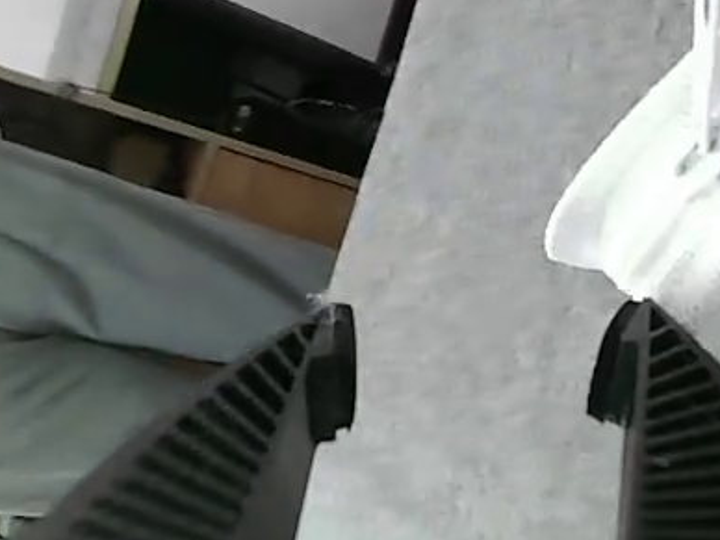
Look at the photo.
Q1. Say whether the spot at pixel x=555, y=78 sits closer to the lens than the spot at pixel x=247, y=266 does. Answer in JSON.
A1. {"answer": true}

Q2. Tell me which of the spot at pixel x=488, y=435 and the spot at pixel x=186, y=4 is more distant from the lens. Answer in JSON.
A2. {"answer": "spot at pixel x=186, y=4"}

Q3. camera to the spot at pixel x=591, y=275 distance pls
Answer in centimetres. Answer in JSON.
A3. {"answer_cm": 38.7}

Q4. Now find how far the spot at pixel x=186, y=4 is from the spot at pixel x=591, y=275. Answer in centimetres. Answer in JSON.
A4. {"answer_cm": 141.9}

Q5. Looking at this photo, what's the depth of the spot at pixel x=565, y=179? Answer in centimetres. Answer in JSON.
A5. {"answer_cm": 40.8}

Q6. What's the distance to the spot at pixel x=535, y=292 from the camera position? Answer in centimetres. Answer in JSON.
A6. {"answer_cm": 41.4}

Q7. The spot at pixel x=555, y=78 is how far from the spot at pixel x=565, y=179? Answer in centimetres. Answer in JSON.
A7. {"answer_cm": 5.6}

